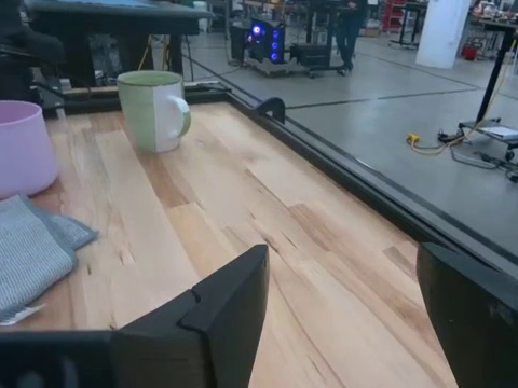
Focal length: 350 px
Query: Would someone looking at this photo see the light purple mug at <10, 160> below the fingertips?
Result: no
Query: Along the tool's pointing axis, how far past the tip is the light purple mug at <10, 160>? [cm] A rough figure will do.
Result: 26
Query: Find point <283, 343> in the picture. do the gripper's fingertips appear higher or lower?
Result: higher
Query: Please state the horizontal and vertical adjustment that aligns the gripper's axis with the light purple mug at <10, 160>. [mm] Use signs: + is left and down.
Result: 324, 37
